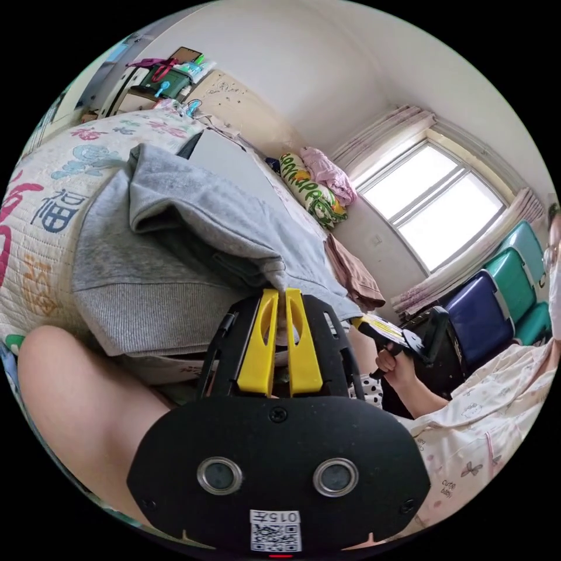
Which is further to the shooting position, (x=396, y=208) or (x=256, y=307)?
(x=396, y=208)

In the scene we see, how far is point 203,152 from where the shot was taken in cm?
41.1

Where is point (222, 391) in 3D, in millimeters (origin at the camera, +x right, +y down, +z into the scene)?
(-25, 43, 57)

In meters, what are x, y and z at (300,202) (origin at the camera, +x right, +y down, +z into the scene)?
(0.162, -0.748, 1.360)

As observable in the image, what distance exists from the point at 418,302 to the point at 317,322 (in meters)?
1.253

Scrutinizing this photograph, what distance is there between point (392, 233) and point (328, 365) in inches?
64.30

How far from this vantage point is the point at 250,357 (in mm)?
72

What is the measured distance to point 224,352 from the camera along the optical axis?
0.073 meters

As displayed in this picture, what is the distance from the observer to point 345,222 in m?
1.595

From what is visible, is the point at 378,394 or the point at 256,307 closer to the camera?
the point at 256,307

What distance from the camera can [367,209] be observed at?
1.437 metres

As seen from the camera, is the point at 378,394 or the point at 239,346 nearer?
the point at 239,346

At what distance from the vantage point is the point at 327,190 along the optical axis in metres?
1.295

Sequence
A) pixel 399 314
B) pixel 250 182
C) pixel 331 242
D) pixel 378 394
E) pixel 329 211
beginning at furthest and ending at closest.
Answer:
pixel 329 211
pixel 399 314
pixel 331 242
pixel 250 182
pixel 378 394

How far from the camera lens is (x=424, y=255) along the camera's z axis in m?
1.224

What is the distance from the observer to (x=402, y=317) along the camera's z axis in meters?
1.014

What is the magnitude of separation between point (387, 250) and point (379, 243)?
10.6 cm

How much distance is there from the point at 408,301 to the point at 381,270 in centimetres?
42.0

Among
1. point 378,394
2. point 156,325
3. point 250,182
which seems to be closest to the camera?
point 156,325

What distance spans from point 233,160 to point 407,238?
1.683 meters

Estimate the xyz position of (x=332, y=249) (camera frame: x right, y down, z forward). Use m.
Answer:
(0.258, -0.185, 0.809)

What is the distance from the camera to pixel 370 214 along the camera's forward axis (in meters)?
1.411

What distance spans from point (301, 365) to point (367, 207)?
181.7 cm
